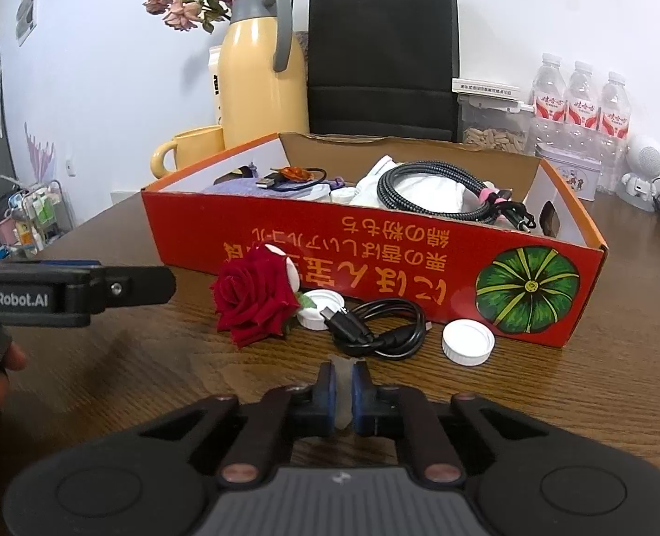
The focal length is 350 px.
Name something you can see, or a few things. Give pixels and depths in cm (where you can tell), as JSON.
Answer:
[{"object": "red cardboard box", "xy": [389, 253], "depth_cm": 19.2}, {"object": "braided cable", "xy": [431, 188]}, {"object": "black cable", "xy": [380, 322]}, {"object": "pale translucent strip", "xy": [343, 369]}, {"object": "seed container", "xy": [491, 118], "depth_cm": 44.8}]

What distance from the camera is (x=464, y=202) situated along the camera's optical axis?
9.47 inches

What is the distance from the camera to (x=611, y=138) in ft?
1.346

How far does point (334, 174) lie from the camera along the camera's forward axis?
0.431 meters

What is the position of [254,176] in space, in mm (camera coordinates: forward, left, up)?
(384, 88, 107)

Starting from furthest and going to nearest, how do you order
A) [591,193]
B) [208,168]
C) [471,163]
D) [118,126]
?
1. [118,126]
2. [591,193]
3. [471,163]
4. [208,168]

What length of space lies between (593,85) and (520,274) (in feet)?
1.795

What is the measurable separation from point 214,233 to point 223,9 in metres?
0.611

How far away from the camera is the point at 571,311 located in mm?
160

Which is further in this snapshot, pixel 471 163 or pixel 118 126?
pixel 118 126

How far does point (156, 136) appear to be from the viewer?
93.0 centimetres

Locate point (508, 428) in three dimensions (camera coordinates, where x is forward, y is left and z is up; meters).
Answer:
(0.068, -0.043, -0.038)

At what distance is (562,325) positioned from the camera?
0.167 meters

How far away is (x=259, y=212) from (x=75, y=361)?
0.168 meters

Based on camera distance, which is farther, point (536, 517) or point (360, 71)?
point (360, 71)

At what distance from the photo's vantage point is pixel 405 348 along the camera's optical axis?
180 mm

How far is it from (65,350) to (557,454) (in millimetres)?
287

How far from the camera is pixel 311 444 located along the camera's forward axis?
0.141 m
